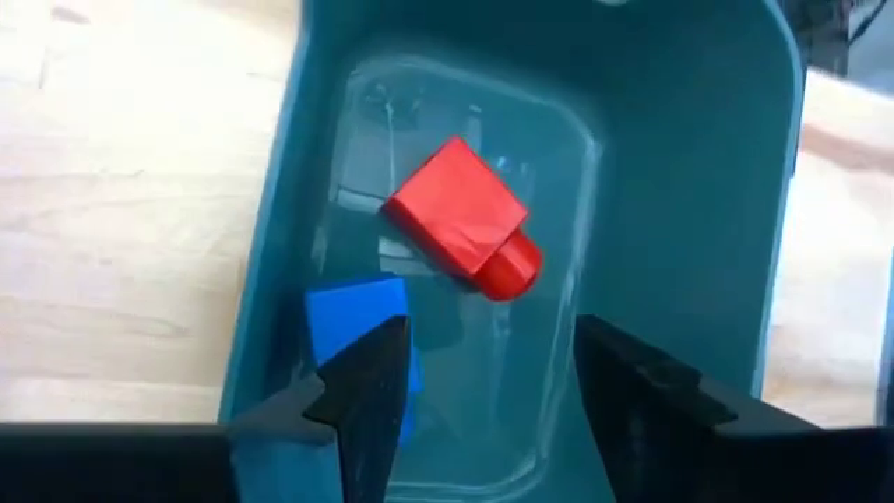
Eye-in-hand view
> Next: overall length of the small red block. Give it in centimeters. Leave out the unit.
5.7
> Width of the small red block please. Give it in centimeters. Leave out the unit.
3.8
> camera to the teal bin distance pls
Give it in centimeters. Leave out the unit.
15.3
